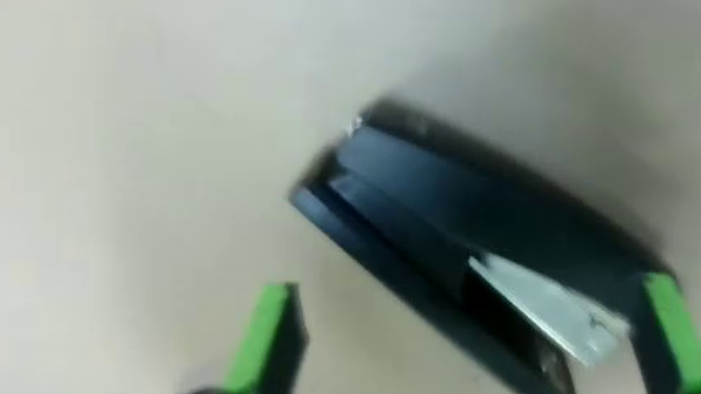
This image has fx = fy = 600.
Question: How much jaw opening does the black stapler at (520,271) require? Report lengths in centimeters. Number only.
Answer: 5.6

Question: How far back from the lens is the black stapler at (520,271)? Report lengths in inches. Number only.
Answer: 6.8

